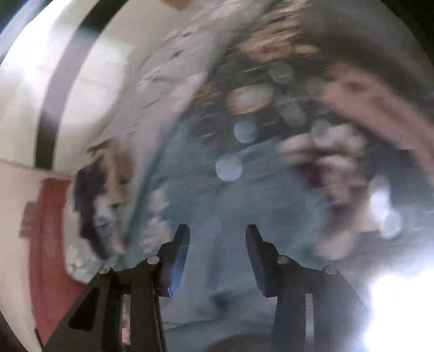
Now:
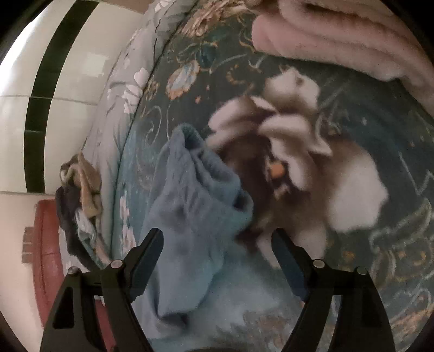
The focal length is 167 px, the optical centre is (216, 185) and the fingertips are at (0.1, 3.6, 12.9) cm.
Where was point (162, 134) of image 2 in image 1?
[220, 143]
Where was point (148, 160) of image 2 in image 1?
[201, 163]
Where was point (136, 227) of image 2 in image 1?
[175, 221]
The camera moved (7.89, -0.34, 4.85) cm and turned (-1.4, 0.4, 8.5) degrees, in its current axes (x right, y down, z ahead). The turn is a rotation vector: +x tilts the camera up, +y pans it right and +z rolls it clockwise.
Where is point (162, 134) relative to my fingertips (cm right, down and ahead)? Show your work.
In image 1: (220, 143)
Lens distortion: too large to triangulate
Estimated depth ≈ 23.2 cm
Right of the camera ≈ -8.1 cm
Down from the camera ≈ -7.8 cm
From the fingertips = (right, down, depth) - fingertips = (-8.1, -7.8, 23.2) - (0.1, 3.6, 12.9) = (-8.2, -11.4, 10.3) cm
Would closing now pinch that exact spot? no
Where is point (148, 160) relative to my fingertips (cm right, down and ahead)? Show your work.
In image 1: (201, 163)
Lens distortion: too large to triangulate
Estimated depth ≈ 26.3 cm
Right of the camera ≈ -11.5 cm
Down from the camera ≈ -4.2 cm
From the fingertips = (right, down, depth) - fingertips = (-11.5, -4.2, 26.3) - (0.1, 3.6, 12.9) = (-11.6, -7.8, 13.4) cm
Would closing now pinch that exact spot? no
